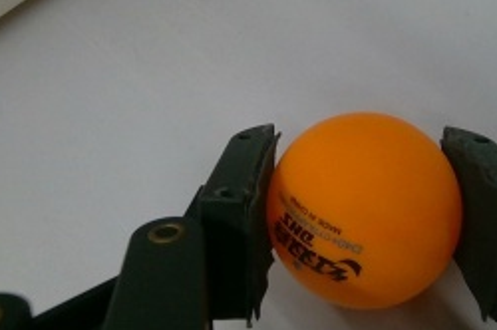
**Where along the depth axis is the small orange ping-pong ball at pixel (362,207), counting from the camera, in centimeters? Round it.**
roughly 6 cm

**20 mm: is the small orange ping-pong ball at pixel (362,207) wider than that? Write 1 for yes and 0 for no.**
1

